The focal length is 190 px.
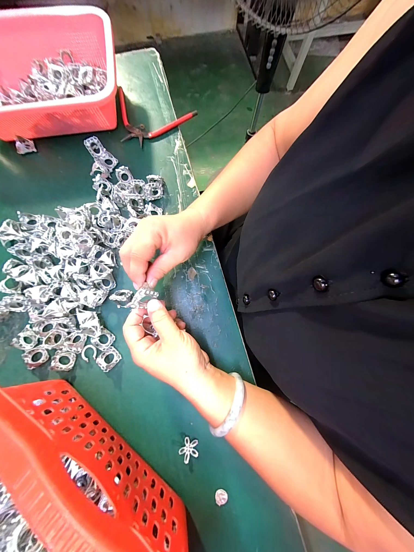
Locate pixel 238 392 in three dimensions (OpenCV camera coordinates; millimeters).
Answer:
(35, 131, 214)

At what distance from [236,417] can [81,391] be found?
0.219 metres

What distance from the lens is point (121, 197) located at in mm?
314

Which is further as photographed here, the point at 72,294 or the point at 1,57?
the point at 1,57

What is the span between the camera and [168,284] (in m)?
0.303

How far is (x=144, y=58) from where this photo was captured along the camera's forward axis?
1.332 ft

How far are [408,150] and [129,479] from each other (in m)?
0.362

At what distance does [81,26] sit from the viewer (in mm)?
330

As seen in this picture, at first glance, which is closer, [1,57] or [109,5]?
[1,57]

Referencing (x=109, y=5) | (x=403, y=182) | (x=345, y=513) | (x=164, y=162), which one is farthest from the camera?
(x=109, y=5)

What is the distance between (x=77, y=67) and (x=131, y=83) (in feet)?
0.306

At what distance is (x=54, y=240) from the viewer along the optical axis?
0.293 metres

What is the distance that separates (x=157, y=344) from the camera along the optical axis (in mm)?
218

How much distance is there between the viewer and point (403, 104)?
11.9 centimetres

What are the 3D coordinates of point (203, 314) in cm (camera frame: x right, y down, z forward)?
(-0.6, 5.9, 29.4)

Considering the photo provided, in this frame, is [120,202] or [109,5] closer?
[120,202]

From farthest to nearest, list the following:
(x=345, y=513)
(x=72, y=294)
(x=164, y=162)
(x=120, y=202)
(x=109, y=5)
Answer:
(x=109, y=5) > (x=164, y=162) > (x=120, y=202) > (x=72, y=294) > (x=345, y=513)

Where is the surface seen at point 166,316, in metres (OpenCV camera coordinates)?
(-0.046, 0.046, 0.214)

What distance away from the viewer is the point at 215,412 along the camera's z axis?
8.03 inches

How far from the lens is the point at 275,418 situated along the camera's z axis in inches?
8.47

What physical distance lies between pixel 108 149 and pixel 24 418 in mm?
406

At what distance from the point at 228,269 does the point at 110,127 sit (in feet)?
1.121

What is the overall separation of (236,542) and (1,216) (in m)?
0.582
